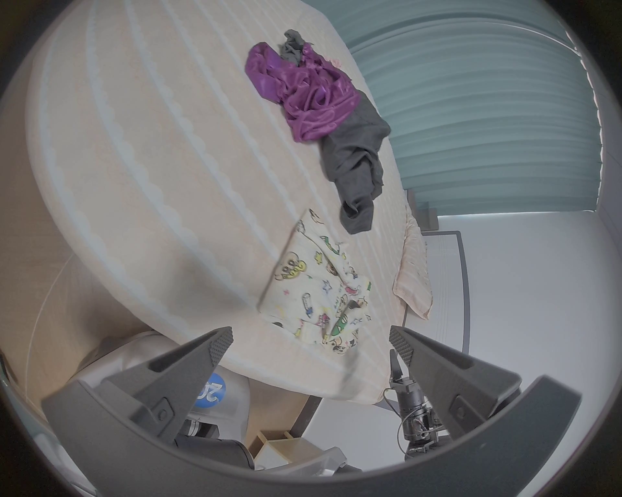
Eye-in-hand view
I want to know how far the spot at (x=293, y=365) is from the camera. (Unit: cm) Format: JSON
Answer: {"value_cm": 26.7}
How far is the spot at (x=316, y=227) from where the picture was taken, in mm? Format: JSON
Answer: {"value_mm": 287}
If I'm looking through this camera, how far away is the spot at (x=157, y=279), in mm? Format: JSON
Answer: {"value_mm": 130}
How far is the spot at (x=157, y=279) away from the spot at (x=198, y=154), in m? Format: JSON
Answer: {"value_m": 0.145}
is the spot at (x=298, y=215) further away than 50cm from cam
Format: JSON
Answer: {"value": false}
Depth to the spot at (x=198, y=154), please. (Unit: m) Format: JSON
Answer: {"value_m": 0.158}
